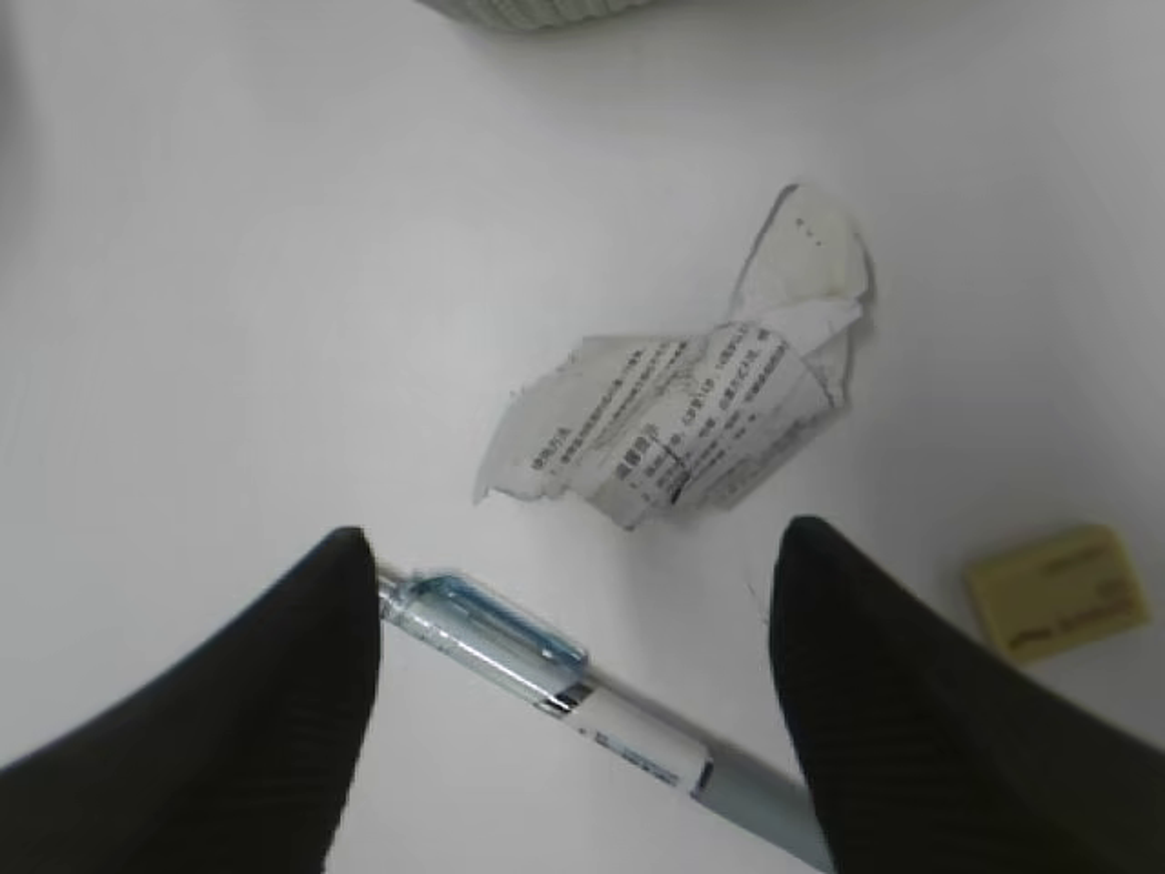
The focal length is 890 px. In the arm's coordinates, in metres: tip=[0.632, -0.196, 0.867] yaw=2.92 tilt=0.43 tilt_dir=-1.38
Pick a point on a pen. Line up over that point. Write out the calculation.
Pen: at (548, 683)
Spot straight below the gripper: (617, 529)
Offset right in the image: about -0.019 m
Offset up in the image: about -0.041 m
Image right, in the arm's axes = (cos(yaw), sin(yaw)) = (cos(2.92), sin(2.92)) = (-0.976, 0.220)
Image up, in the arm's axes = (-sin(yaw), cos(yaw)) = (-0.220, -0.976)
Move = offset right * image right + offset up * image up = -0.019 * (-0.976, 0.220) + (-0.041) * (-0.220, -0.976) = (0.028, 0.036) m
New position = tip + move = (0.632, -0.196) + (0.028, 0.036) = (0.660, -0.160) m
Distance to move = sqrt(0.028^2 + 0.036^2) = 0.046 m
Lined up already (within 0.02 m)? 0.046 >= 0.02, so no
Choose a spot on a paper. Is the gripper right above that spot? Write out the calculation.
Paper: at (683, 419)
Spot straight below the gripper: (617, 529)
Offset right in the image: about 0.012 m
Offset up in the image: about 0.021 m
Image right, in the arm's axes = (cos(yaw), sin(yaw)) = (cos(2.92), sin(2.92)) = (-0.976, 0.220)
Image up, in the arm's axes = (-sin(yaw), cos(yaw)) = (-0.220, -0.976)
Move = offset right * image right + offset up * image up = 0.012 * (-0.976, 0.220) + 0.021 * (-0.220, -0.976) = (-0.016, -0.018) m
New position = tip + move = (0.632, -0.196) + (-0.016, -0.018) = (0.616, -0.214) m
Distance to move = sqrt((-0.016)^2 + (-0.018)^2) = 0.024 m
Lined up (within 0.02 m)? 0.024 >= 0.02, so no
